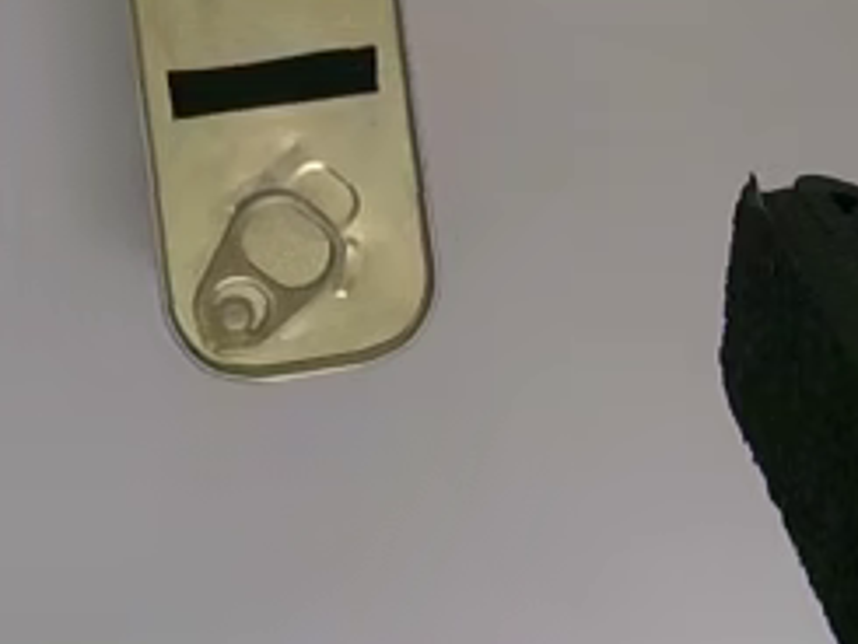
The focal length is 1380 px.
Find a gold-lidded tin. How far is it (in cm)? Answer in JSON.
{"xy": [285, 155], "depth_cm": 28.3}
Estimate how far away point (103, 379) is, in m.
0.32
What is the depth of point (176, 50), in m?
0.28
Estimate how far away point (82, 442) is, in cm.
31.6
